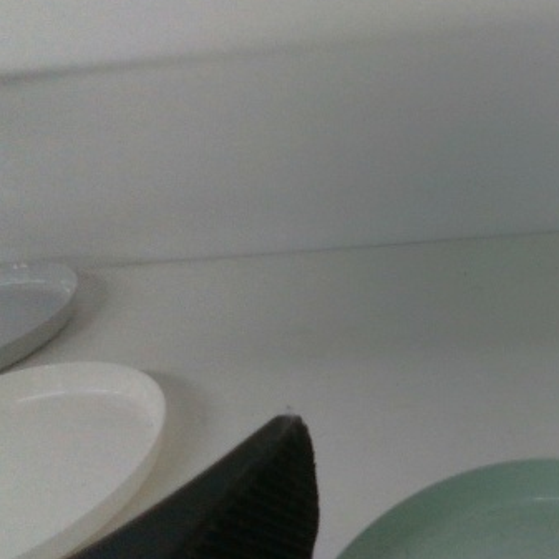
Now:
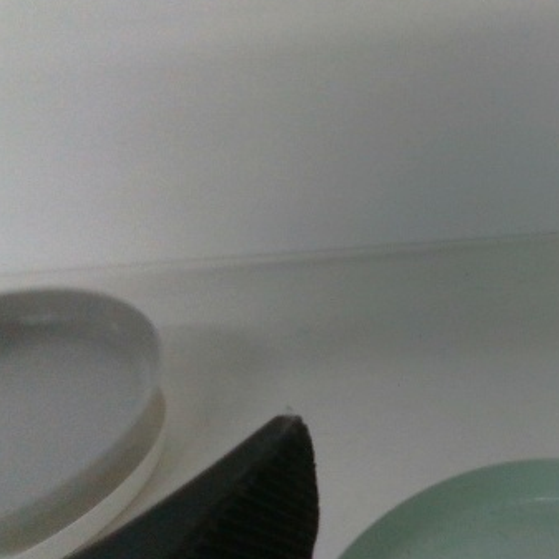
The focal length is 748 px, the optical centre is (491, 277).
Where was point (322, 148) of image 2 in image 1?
[320, 147]
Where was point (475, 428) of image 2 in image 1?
[473, 428]
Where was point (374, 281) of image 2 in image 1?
[372, 280]
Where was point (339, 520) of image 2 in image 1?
[338, 519]
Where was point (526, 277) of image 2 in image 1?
[525, 276]
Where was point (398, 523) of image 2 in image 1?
[397, 523]
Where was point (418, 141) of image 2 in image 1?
[416, 140]
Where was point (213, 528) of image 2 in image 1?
on the gripper
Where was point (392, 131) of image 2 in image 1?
[390, 130]
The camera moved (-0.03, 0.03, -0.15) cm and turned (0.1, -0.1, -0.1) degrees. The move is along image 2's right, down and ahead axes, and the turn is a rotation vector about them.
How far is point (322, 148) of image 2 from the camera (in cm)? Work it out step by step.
In image 1: (320, 147)
Lens distortion: small
With the camera's turn undone = (320, 147) rotated by (-0.1, 0.1, 0.1) degrees = (322, 148)
Shift in x = 322 - 322 = 0 px, too small to triangulate
Depth by eye ≈ 62.1 cm
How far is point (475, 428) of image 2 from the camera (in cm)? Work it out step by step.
In image 1: (473, 428)
Lens distortion: small
With the camera's turn undone = (473, 428) rotated by (-0.1, 0.1, 0.1) degrees = (474, 429)
Shift in x = 474 - 475 = -1 px, too small to triangulate
Depth by eye ≈ 41.9 cm
